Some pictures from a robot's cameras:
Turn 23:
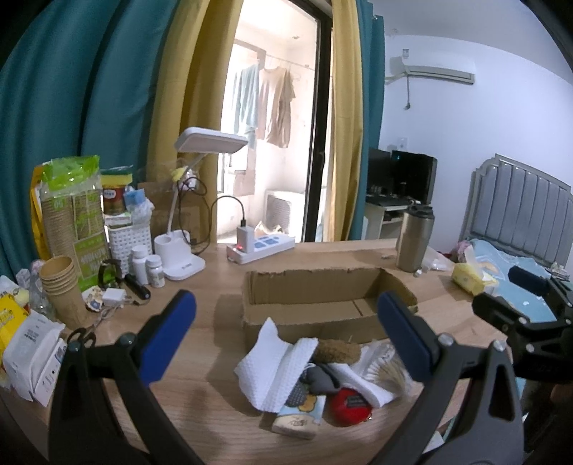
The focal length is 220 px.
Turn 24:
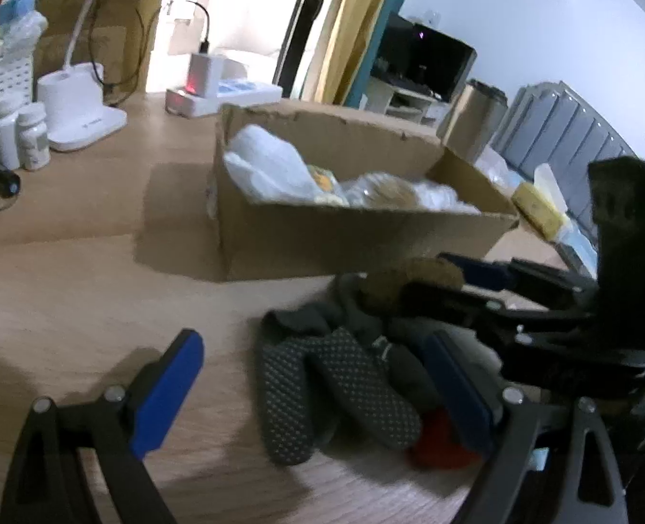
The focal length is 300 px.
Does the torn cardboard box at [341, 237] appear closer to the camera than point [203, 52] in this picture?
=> Yep.
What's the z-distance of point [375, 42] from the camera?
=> 930 mm.
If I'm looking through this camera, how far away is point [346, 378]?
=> 125 mm.
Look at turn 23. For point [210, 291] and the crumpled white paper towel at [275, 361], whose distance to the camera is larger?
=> Point [210, 291].
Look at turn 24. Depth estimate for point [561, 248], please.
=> 399 mm.
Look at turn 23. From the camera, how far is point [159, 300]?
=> 342 mm.
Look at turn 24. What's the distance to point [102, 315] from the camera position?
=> 125 mm.
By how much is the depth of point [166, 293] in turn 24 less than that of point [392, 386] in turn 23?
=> 49 mm.
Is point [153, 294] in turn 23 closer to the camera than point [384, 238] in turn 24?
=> Nope.
